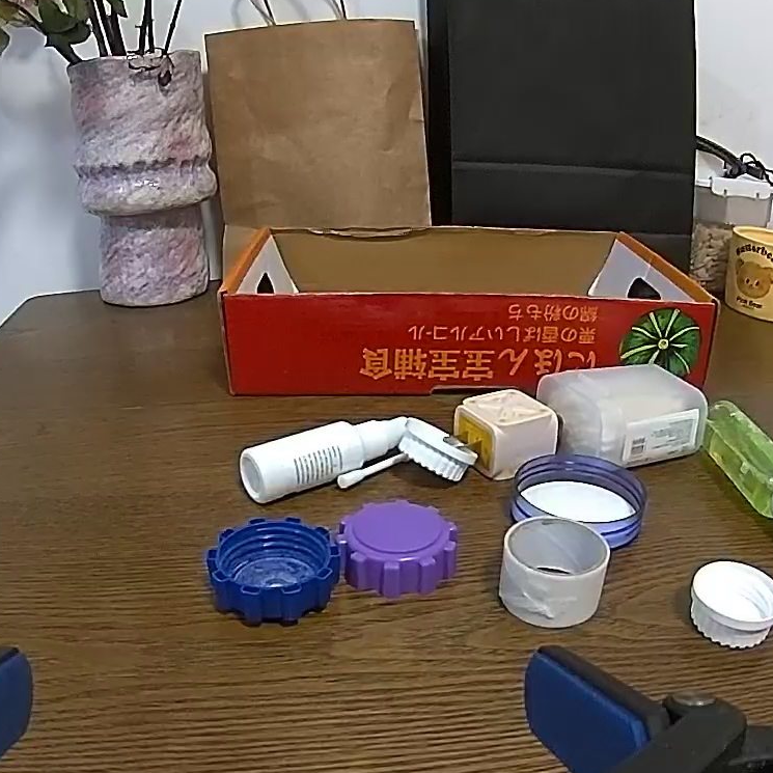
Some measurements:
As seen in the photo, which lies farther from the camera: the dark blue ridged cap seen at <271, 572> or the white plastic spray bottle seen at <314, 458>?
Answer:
the white plastic spray bottle
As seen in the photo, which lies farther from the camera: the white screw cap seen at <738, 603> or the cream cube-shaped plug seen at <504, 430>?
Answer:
the cream cube-shaped plug
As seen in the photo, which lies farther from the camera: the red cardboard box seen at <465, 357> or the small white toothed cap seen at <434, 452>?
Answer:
the red cardboard box
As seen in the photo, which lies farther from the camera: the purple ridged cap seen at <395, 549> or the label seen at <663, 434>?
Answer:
the label
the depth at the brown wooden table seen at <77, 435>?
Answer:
48.3 cm
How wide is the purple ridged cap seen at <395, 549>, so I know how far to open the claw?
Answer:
5.0 cm
